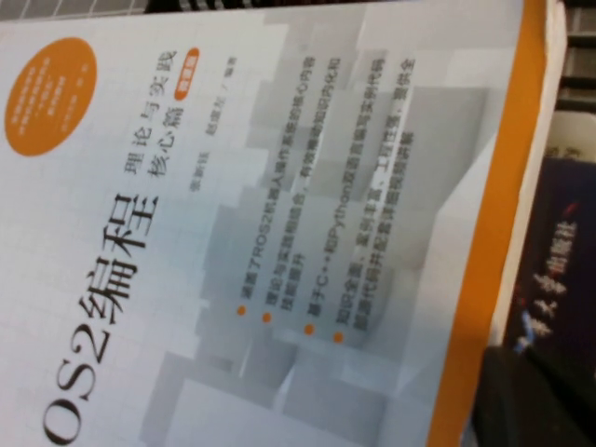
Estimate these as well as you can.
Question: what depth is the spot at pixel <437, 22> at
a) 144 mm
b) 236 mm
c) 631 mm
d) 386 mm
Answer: a

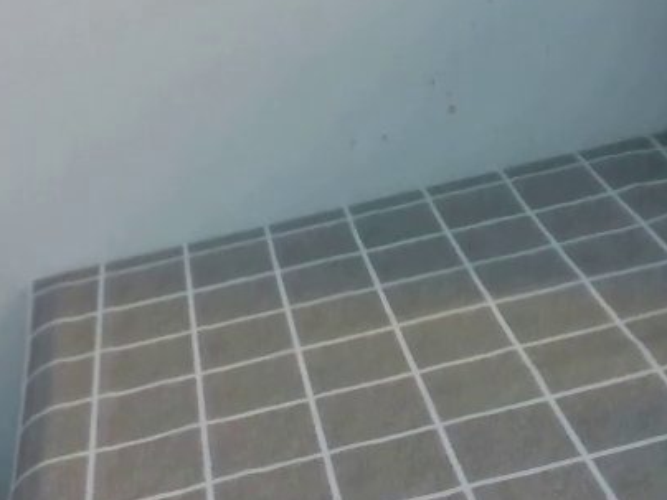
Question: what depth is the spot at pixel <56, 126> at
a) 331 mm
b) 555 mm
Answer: b

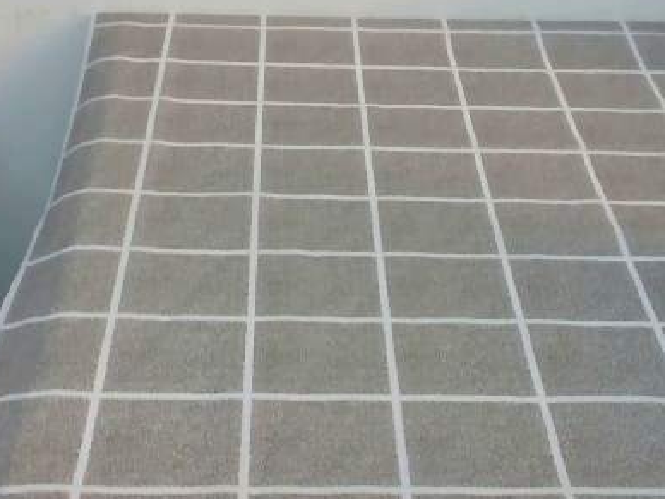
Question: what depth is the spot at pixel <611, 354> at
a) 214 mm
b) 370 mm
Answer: b

